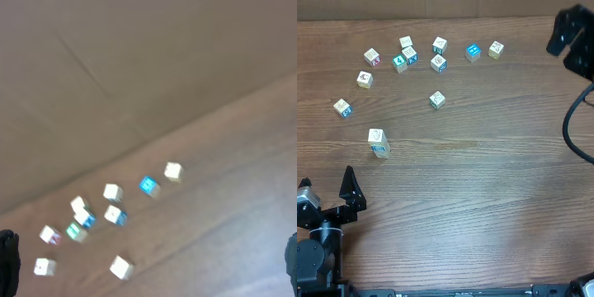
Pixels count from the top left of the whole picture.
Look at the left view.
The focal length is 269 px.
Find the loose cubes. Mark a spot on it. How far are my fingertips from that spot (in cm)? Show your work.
Where the fingertips would meet: at (157, 245), depth ≈ 9.5 cm
Loose cubes: at (121, 266), depth ≈ 52.6 cm
Forward = object depth − fingertip depth = 52.6 − 9.5 = 43.1 cm
Right of the fingertips ≈ -7.4 cm
Down from the fingertips ≈ 19.9 cm
Straight-line distance = √(forward² + right² + down²) = √(43.1² + (-7.4)² + 19.9²) = 48.0 cm
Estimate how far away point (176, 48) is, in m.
0.492
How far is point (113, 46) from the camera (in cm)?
45.9
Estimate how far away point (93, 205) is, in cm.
66.4
